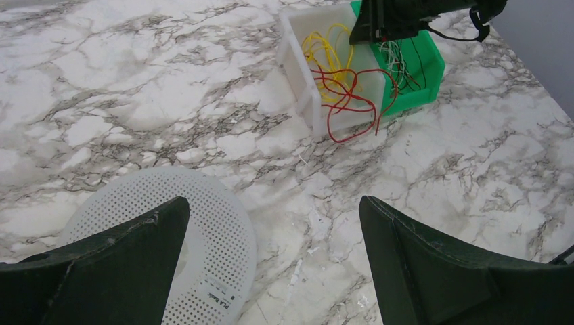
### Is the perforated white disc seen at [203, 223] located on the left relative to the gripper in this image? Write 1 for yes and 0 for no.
1

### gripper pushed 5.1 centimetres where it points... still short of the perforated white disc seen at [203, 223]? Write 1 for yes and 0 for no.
1

